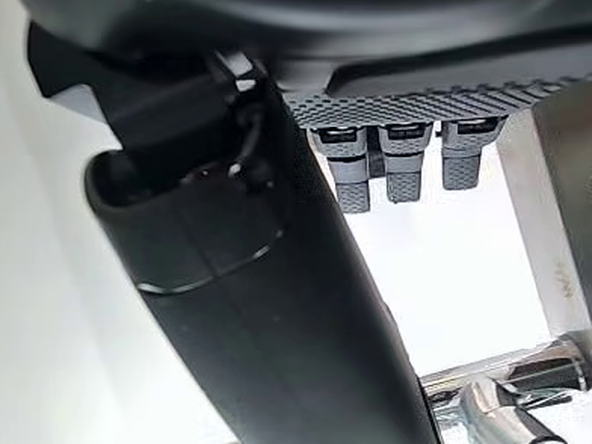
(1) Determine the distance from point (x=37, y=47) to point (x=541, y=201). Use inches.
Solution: 10.3 in
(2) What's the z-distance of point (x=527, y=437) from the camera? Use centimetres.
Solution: I'd say 21.7 cm.
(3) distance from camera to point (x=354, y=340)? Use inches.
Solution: Maybe 2.7 in.
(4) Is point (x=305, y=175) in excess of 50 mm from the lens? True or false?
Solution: True.
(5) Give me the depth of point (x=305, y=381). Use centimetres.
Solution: 6.8 cm from the camera.
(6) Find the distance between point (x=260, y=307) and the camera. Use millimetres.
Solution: Estimated at 62 mm.
